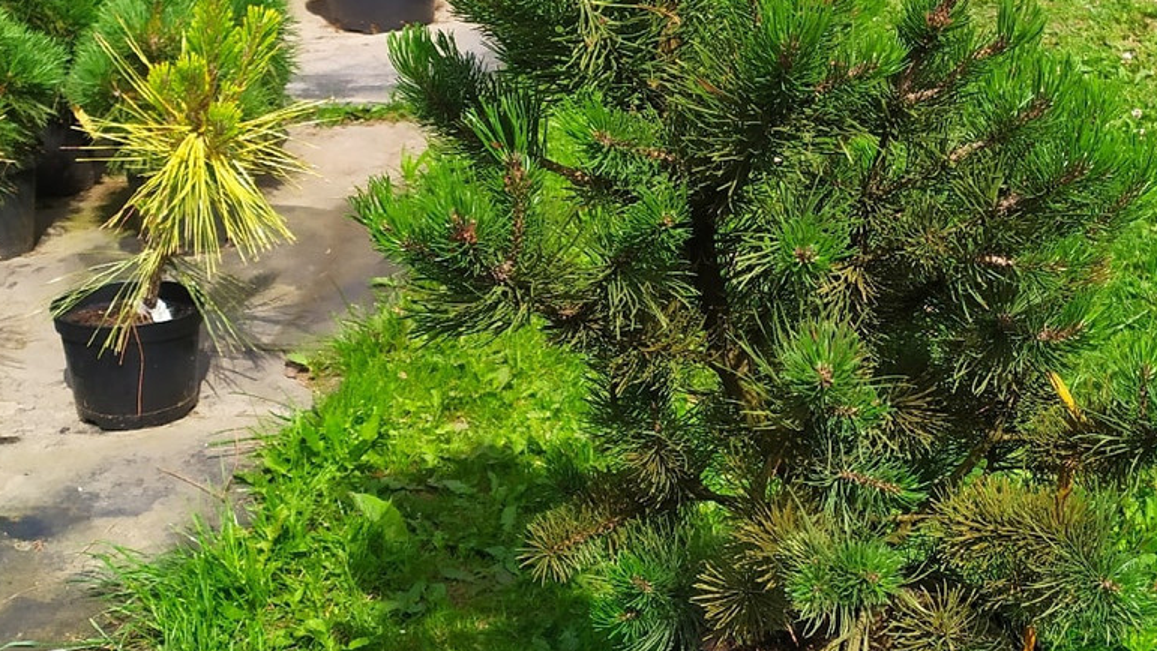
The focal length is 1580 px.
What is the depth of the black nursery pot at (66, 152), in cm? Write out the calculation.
Endpoints: (69, 116), (69, 197)
Physical span ≈ 29.5 cm
Apparent span = 197 - 116 = 81 px
Depth = focal length · physical span / apparent span = 1580 · 29.5 / 81 = 575.4 cm
